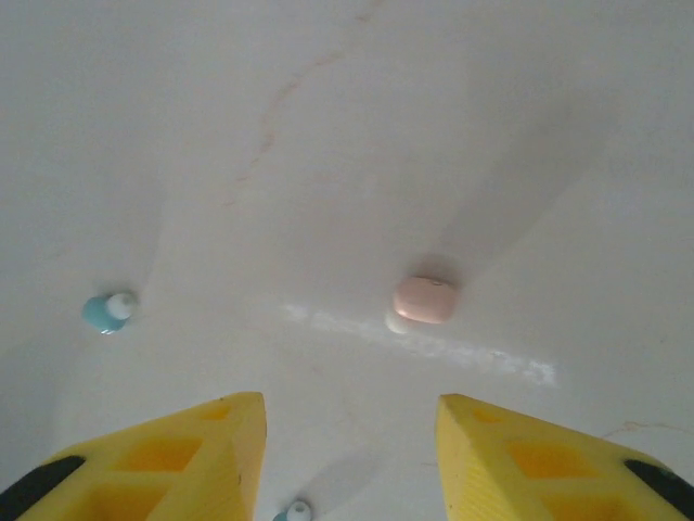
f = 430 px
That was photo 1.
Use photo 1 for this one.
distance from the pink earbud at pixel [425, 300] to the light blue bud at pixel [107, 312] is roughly fifteen centimetres
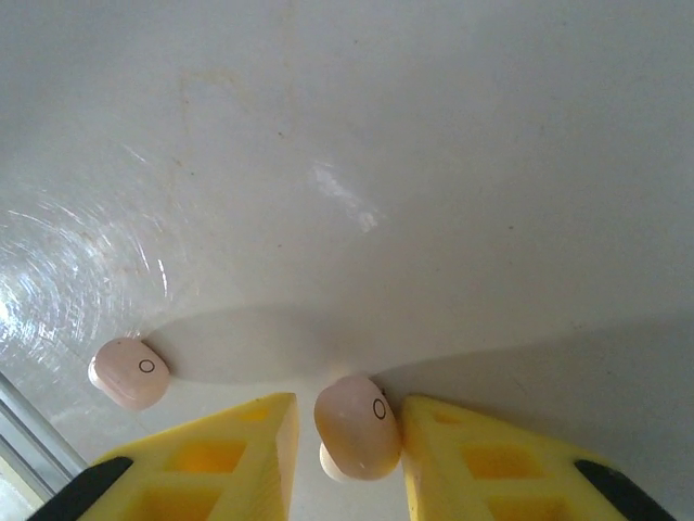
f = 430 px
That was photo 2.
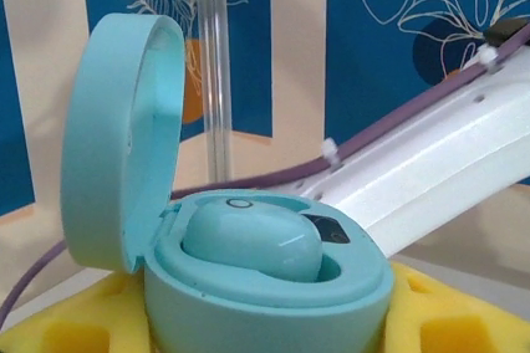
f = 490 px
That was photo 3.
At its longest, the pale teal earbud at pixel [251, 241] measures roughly two centimetres.
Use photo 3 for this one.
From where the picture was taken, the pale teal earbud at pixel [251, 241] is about seven centimetres away.
